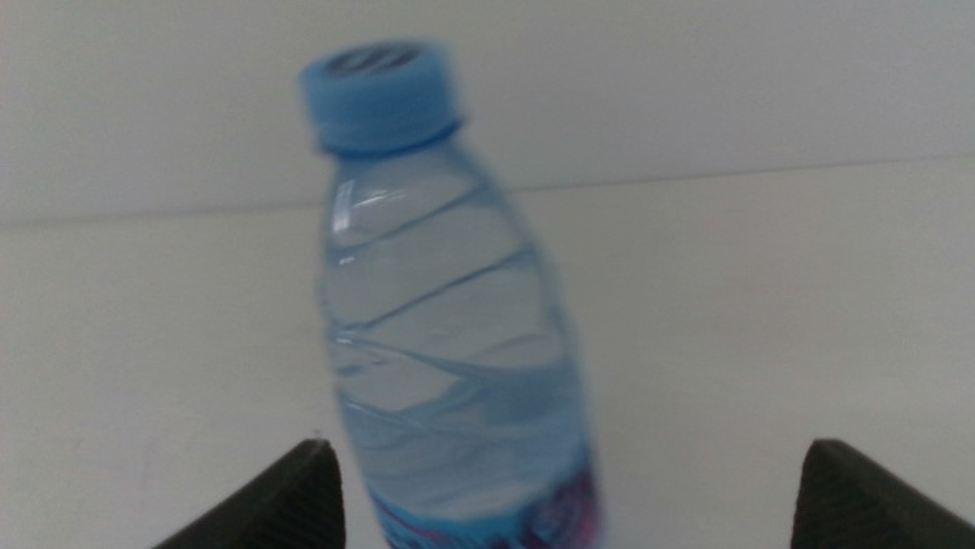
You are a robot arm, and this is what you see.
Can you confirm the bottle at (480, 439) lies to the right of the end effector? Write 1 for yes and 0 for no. 0
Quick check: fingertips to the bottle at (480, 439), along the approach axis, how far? 2.0 inches
